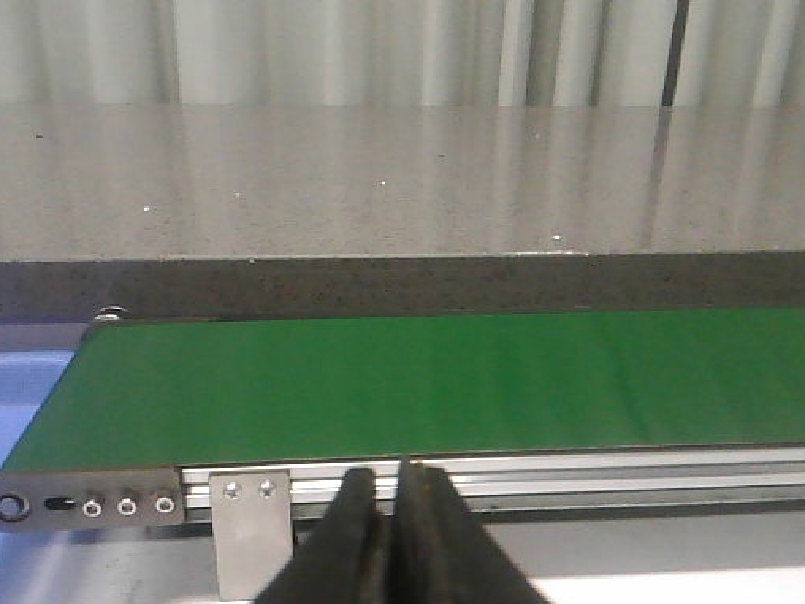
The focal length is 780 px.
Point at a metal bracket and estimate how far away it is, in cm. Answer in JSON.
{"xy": [251, 503], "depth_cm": 33.0}
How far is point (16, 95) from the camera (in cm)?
103.5
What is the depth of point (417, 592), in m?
0.09
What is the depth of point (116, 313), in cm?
47.1
